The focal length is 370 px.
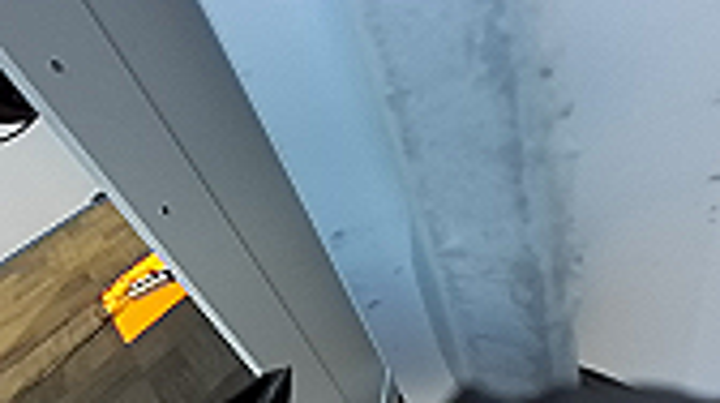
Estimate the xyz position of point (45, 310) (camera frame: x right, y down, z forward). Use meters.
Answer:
(-1.663, 0.581, 2.032)

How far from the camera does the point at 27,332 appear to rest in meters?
1.94

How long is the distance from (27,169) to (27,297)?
3.266ft

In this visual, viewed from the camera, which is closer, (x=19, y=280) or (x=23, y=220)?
(x=23, y=220)

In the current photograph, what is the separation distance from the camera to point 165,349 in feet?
5.00

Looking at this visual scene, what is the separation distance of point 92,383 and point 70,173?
0.96 meters

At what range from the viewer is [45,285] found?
2.24m

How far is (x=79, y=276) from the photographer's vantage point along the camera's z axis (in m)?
2.18

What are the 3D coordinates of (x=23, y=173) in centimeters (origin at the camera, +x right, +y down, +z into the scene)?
(-146.5, -13.9, 167.3)

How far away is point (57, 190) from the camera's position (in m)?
1.76

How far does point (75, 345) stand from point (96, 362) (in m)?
0.23

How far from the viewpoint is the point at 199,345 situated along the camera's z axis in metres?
1.48

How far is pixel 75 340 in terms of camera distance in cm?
176.1

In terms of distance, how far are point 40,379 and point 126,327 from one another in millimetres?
416

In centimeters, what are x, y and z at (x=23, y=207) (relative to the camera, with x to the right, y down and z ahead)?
(-149.8, 1.5, 171.1)

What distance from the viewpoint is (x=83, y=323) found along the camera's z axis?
183.8 cm

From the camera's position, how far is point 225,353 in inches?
54.91

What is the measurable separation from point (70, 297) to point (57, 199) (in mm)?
619

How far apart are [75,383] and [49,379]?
0.589ft
